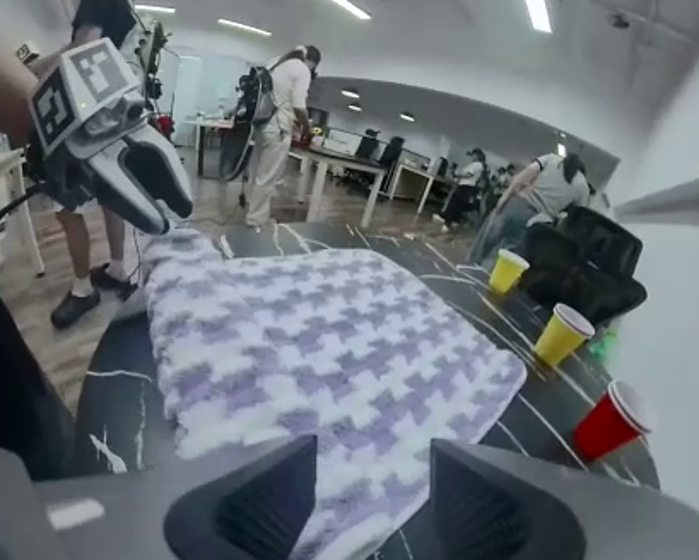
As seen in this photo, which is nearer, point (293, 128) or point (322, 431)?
point (322, 431)

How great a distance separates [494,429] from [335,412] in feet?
0.541

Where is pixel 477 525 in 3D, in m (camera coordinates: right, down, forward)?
(0.043, 0.084, 0.058)

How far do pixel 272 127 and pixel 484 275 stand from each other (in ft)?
6.024

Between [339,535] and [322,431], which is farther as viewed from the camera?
[322,431]

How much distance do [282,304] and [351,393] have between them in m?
0.138

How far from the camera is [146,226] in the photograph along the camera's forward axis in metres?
0.217

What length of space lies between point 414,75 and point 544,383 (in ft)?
16.414

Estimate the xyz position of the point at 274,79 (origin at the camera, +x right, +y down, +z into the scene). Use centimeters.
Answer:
(-54.1, -140.9, 156.3)

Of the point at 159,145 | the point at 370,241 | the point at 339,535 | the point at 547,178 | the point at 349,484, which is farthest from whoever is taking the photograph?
the point at 547,178

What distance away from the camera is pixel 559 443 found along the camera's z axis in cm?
20.0

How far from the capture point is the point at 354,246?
1.693ft

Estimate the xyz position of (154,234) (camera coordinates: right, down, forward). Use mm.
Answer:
(-194, -49, 226)

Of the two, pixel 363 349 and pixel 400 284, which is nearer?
pixel 363 349

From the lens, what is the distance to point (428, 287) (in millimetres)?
444

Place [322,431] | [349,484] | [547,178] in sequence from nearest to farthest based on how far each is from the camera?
[349,484] < [322,431] < [547,178]

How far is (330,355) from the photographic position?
24.6 cm

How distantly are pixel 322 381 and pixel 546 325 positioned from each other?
49.3 cm

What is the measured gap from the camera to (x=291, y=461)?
0.261ft

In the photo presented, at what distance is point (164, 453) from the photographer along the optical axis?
136 millimetres

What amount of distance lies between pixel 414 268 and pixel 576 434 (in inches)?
15.28

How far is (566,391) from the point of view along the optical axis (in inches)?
10.93

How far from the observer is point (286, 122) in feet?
5.739
